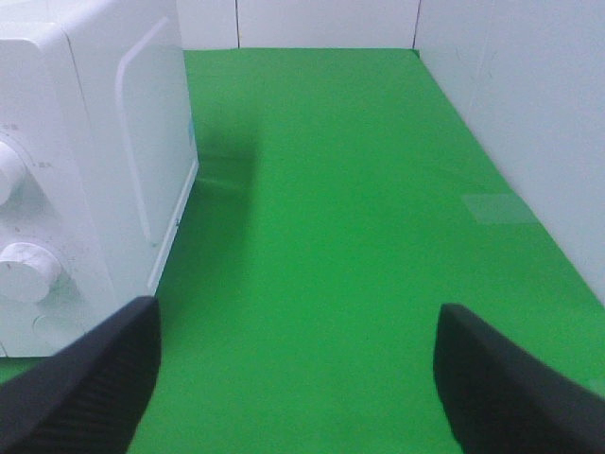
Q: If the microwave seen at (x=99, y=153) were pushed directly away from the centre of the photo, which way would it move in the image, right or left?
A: Left.
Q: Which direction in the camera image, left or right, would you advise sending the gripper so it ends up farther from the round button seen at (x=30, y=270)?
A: Right.
